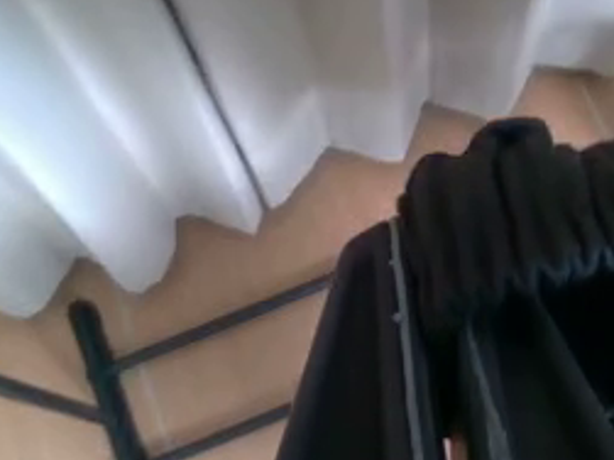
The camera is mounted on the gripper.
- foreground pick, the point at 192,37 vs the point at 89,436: point at 192,37
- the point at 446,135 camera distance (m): 1.34
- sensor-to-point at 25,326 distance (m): 1.32
